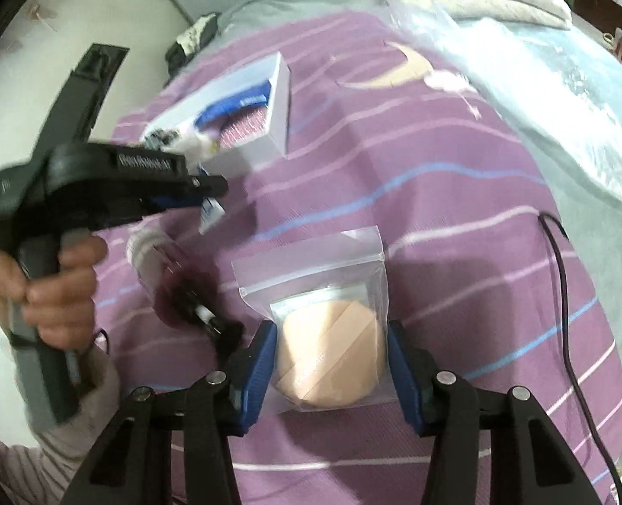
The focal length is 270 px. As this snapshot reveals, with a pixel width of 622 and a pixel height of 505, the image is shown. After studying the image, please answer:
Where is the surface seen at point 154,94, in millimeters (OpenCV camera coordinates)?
(-556, -548, 682)

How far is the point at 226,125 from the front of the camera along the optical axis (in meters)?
0.29

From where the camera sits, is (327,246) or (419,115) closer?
(327,246)

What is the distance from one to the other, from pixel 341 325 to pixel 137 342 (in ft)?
0.74

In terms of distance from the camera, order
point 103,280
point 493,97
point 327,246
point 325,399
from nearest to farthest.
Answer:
point 325,399 → point 327,246 → point 493,97 → point 103,280

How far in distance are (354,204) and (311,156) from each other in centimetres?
7.4

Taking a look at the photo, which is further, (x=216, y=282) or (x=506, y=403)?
(x=216, y=282)

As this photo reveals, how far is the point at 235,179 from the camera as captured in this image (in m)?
0.26

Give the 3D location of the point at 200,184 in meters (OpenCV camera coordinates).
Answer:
(-0.089, -0.055, 0.196)

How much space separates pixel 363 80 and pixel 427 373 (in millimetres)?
284

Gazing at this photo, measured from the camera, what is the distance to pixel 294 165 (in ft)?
0.77

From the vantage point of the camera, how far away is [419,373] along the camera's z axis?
0.245 feet

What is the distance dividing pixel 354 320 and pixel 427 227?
85mm

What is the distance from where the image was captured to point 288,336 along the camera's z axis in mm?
114

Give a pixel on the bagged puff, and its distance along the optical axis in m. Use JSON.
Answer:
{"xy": [332, 352], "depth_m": 0.105}

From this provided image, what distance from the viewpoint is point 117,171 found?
13.4 cm

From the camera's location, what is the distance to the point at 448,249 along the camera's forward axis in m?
0.15

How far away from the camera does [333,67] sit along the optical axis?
27.3cm
